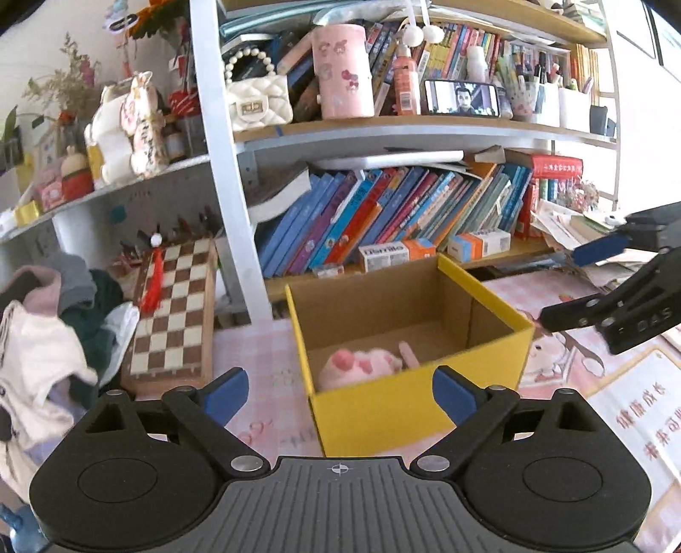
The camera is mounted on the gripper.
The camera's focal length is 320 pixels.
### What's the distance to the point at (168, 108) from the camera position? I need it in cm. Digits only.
46.7

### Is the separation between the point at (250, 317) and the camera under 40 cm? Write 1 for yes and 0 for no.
0

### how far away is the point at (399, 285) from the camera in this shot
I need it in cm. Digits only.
46.4

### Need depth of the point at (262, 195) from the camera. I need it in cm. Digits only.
53.0

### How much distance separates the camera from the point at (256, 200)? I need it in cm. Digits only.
52.5

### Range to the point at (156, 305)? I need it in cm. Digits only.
45.4

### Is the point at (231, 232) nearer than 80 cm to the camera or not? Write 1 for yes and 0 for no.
1

